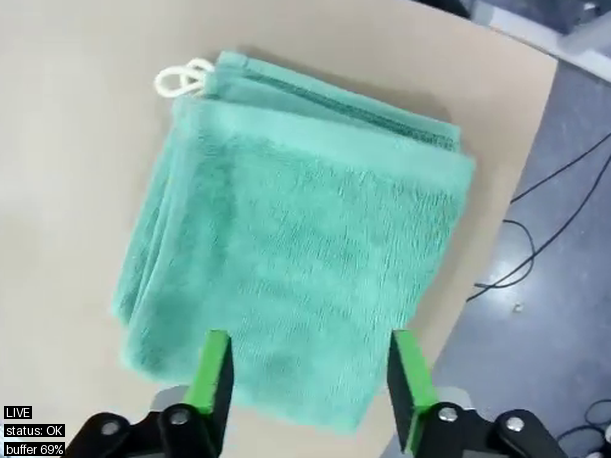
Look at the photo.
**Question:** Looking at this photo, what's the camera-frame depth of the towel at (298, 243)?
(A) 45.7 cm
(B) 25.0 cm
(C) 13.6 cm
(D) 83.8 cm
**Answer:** (B) 25.0 cm

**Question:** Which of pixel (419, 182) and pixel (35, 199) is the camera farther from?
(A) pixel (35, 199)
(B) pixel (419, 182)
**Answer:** (A) pixel (35, 199)

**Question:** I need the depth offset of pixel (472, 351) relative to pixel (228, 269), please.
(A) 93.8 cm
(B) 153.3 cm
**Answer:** (A) 93.8 cm

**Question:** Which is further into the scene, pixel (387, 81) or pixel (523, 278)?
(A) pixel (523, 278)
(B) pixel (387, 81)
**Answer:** (A) pixel (523, 278)

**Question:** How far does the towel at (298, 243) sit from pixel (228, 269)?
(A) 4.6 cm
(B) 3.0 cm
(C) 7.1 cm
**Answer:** (A) 4.6 cm

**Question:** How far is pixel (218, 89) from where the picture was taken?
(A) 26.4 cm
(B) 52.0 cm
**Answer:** (A) 26.4 cm

